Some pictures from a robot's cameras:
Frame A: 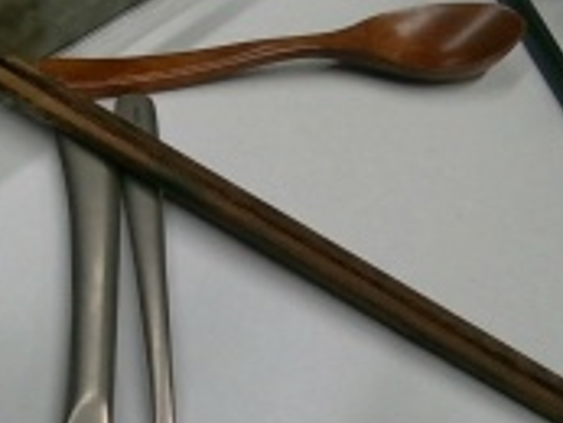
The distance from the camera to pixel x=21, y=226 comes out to 18.8 cm.
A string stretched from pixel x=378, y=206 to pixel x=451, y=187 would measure 2.8 cm.
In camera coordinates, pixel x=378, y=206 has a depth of 22.2 cm.
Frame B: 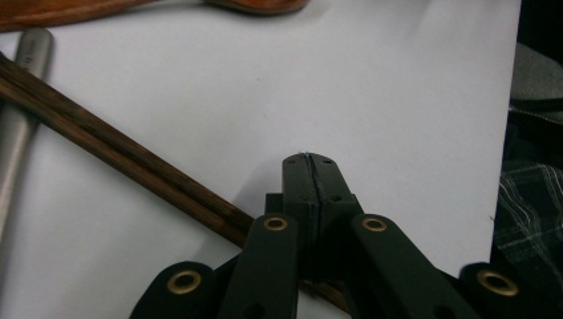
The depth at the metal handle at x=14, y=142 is 10.5 cm.
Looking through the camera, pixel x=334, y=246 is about 7.8 cm away.
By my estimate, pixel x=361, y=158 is 13.4 cm from the camera.
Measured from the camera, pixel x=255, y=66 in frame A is 25.5 cm away.
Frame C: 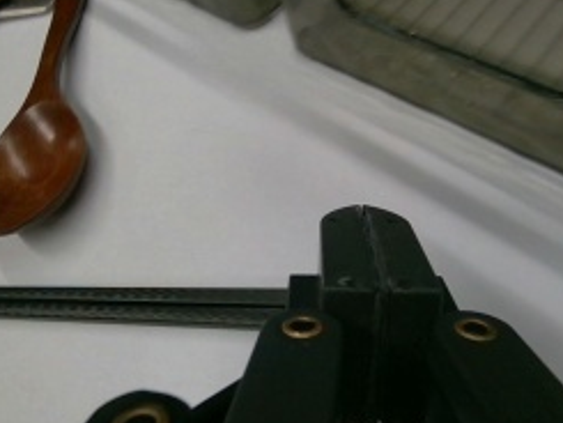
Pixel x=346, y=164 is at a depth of 17.1 cm.
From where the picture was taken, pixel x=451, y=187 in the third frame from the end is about 23.5 cm away.
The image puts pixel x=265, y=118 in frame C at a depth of 19.0 cm.
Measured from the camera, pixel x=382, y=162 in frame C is 16.8 cm away.
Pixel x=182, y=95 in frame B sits 13.1 cm from the camera.
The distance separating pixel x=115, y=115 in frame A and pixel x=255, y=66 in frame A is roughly 6.4 cm.
